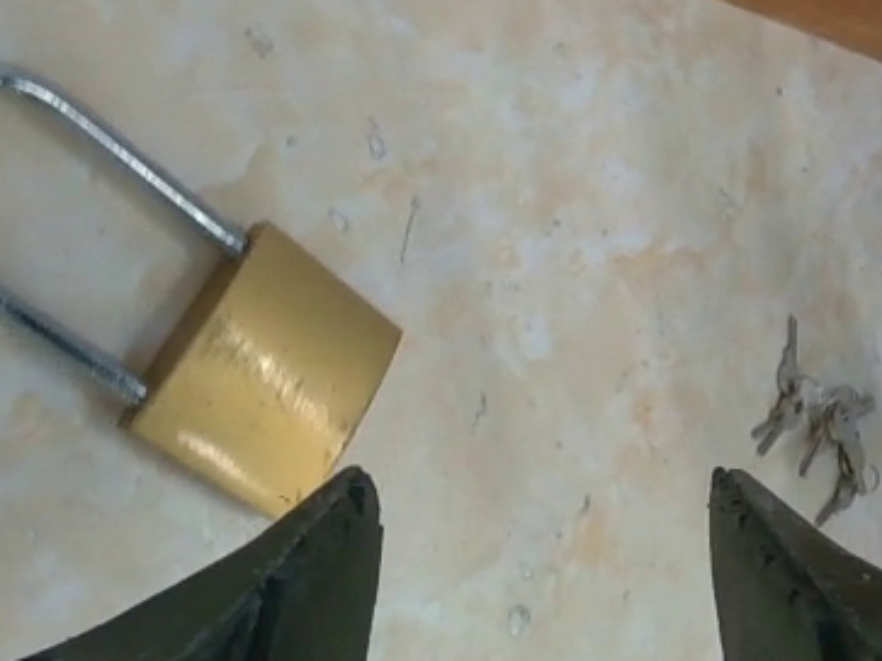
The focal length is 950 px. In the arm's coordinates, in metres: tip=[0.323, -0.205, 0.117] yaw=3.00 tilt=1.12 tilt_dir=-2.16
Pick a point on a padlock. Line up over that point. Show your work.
Padlock: at (253, 394)
Where the gripper would land: (261, 480)
Gap right in the picture ≈ -0.010 m
Gap up in the picture ≈ 0.020 m
Picture right, in the arm's axes = (cos(yaw), sin(yaw)) = (cos(3.00), sin(3.00)) = (-0.990, 0.141)
Picture up, in the arm's axes = (-sin(yaw), cos(yaw)) = (-0.141, -0.990)
Move = gap right × picture right + gap up × picture up = -0.010 × (-0.990, 0.141) + 0.020 × (-0.141, -0.990) = (0.007, -0.021) m
New position = tip + move = (0.323, -0.205) + (0.007, -0.021) = (0.330, -0.226) m
Length of the move = √(0.007² + (-0.021)²) = 0.022 m
Lined up before moving (within 0.02 m)? 0.022 ≥ 0.02, so no
